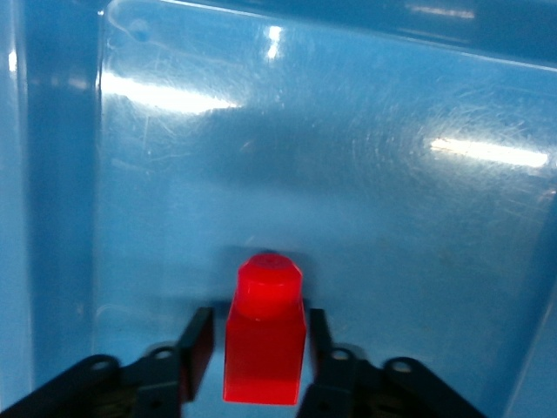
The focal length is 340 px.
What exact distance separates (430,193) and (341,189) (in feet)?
0.130

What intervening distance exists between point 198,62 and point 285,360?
122 millimetres

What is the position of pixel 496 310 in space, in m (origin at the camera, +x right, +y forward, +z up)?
(0.105, 0.164, -0.048)

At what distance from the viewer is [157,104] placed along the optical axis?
13.6 cm

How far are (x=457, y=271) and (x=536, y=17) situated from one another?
103mm

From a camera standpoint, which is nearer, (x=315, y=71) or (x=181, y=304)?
(x=315, y=71)

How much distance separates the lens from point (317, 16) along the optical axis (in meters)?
0.126

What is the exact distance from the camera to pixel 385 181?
146 millimetres

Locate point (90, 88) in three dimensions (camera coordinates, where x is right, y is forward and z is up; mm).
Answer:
(-74, 130, 48)

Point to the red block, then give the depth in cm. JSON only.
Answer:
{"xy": [265, 334], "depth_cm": 13.1}

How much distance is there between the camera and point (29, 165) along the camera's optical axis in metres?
0.117

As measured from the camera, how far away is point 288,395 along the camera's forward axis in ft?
0.446

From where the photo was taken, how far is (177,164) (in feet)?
0.466

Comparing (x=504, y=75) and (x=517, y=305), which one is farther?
(x=517, y=305)

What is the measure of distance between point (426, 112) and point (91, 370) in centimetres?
15.4

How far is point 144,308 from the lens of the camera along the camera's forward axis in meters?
0.159

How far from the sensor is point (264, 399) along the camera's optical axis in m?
0.136
